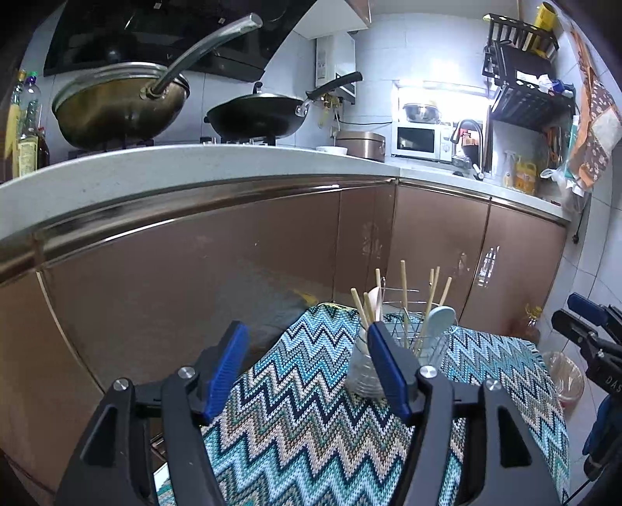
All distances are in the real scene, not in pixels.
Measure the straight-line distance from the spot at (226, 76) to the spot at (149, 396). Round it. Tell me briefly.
42in or so.
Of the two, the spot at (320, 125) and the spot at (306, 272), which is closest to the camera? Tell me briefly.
the spot at (306, 272)
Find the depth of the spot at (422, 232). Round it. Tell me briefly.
Maybe 40in.
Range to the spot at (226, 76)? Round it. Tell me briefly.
About 28in.
